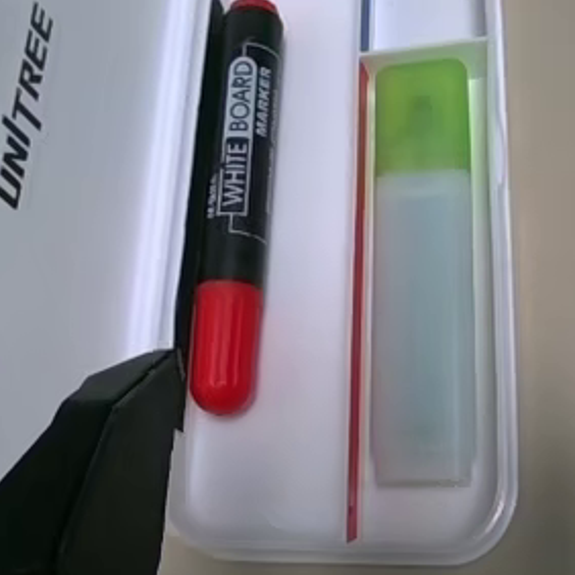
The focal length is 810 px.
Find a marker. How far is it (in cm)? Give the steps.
Pixel: (233, 268)
Opposite edges: (209, 203), (270, 208)
Span in the image = √((270 - 209)² + (208 - 203)²) = 61 px
Physical span ≈ 1.6 cm
Depth = focal length × physical span / span in the image = 810 × 1.6 / 61 = 21.2 cm
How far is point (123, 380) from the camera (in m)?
0.106
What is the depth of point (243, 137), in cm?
22.0
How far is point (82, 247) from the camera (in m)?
0.197
